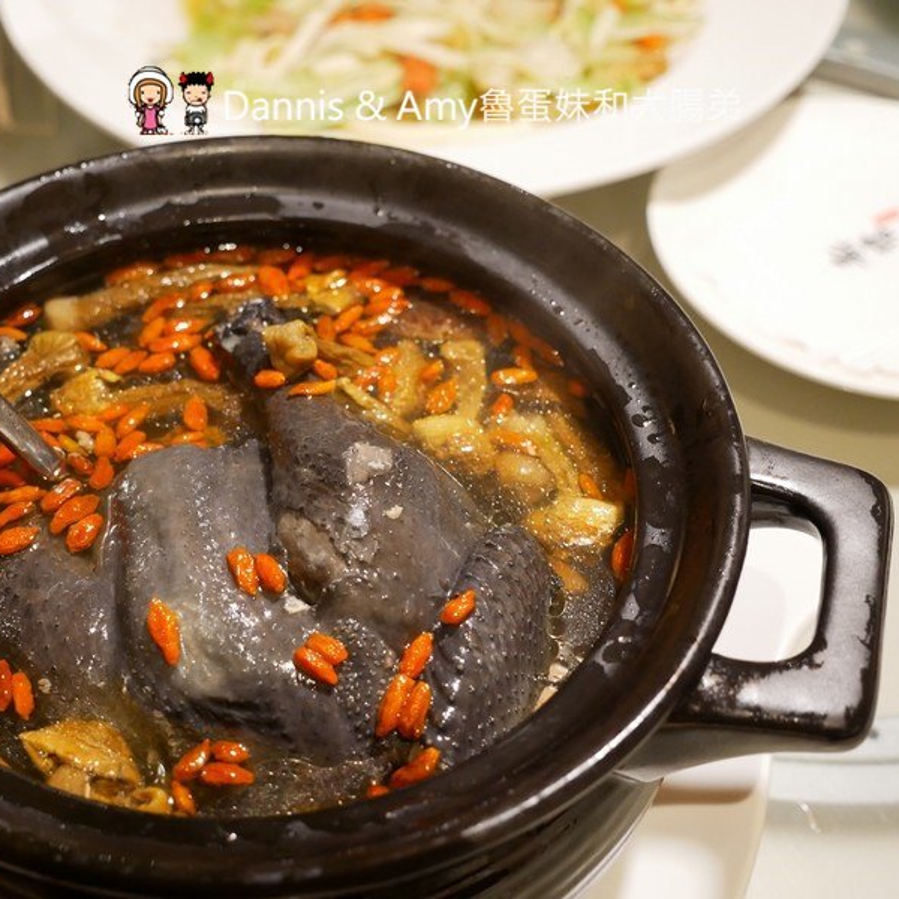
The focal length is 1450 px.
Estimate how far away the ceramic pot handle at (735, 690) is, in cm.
33.4
